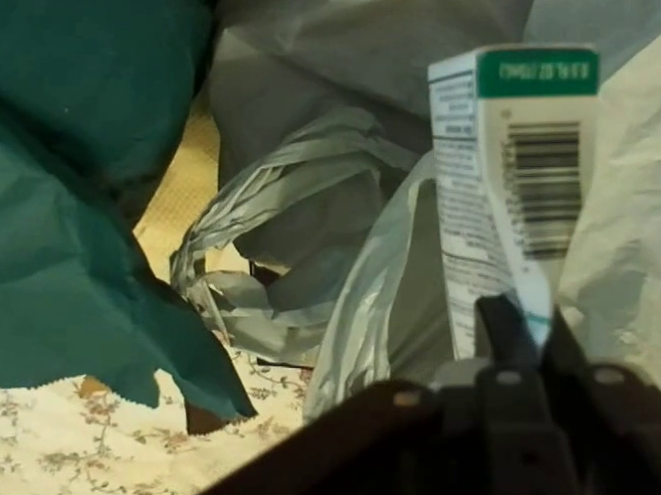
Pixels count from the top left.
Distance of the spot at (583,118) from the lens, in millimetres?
Close to 143 millimetres.
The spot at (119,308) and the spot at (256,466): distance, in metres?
About 0.215 metres, straight-line.
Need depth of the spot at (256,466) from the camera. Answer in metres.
Close to 0.103 metres.
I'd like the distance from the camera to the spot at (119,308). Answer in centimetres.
30.5 centimetres, roughly.
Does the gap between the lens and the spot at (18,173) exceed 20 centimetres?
Yes.
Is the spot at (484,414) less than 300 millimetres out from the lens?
Yes.
